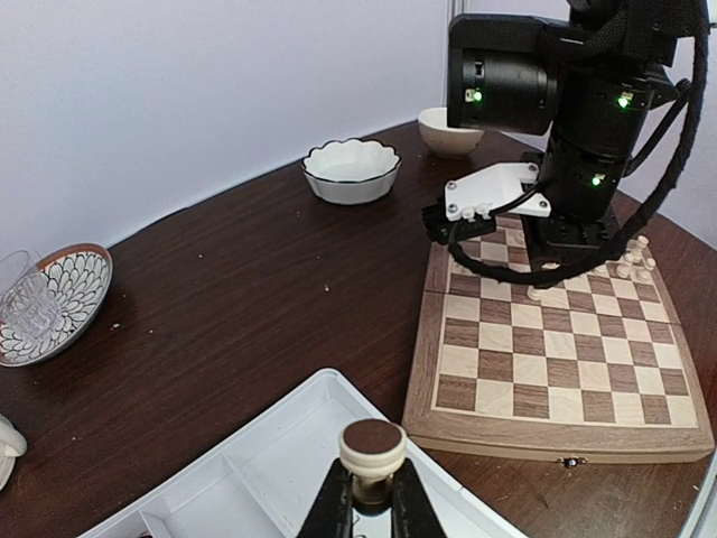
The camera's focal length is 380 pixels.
Input: Between point (x=534, y=148) and point (x=566, y=154), which is at greater depth?
Output: point (x=534, y=148)
Input: Between point (x=335, y=317) and point (x=225, y=491), which is at greater depth?
Output: point (x=335, y=317)
Input: Between point (x=676, y=321) and point (x=485, y=16), which is at greater depth?
Output: point (x=676, y=321)
